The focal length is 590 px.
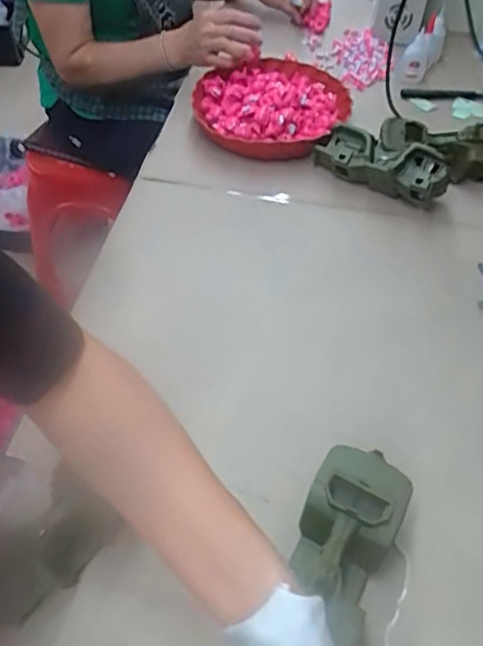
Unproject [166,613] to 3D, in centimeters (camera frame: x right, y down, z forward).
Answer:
(-6.4, 24.8, 51.8)

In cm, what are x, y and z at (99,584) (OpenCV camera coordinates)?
(-12.3, 22.5, 52.0)

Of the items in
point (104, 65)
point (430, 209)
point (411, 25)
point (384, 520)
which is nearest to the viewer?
point (384, 520)

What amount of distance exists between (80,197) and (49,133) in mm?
147

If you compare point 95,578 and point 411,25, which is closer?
point 95,578

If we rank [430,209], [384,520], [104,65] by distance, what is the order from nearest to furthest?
[384,520] < [430,209] < [104,65]

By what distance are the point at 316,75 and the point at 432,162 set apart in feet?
1.018

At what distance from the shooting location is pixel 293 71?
0.961m

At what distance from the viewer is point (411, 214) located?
830 millimetres

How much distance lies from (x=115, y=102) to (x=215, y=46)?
1.086 feet

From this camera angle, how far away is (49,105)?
113.7 centimetres

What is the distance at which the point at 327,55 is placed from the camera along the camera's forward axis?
104.3cm

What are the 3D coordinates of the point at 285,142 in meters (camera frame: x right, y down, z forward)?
(0.064, -0.260, 0.841)

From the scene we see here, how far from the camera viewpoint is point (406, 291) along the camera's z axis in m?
0.751

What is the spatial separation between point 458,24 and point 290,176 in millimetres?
620

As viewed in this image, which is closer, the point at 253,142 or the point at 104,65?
the point at 253,142

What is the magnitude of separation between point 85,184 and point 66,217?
0.378 feet

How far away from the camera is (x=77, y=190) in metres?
1.274

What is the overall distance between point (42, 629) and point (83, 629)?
0.117 ft

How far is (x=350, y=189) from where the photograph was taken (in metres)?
0.859

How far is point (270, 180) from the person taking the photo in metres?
0.854

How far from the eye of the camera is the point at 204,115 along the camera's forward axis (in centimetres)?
88.6

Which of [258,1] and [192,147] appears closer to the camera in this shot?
[192,147]
